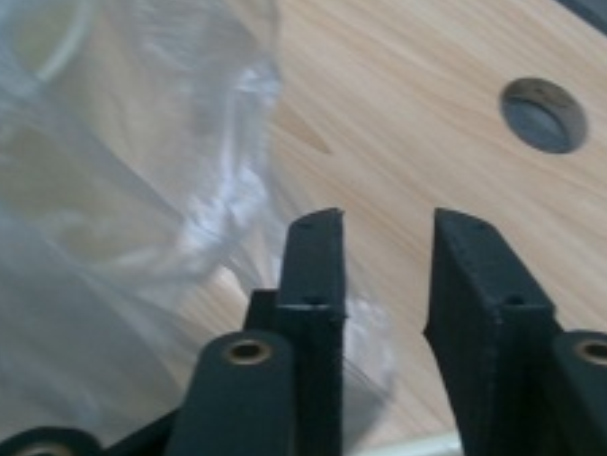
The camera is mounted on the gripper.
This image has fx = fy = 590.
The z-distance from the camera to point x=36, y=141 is 21.7 centimeters.
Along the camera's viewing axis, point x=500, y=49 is 31.4 centimeters out.
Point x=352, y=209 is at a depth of 25.4 centimeters.
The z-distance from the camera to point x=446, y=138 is 28.0 centimeters.
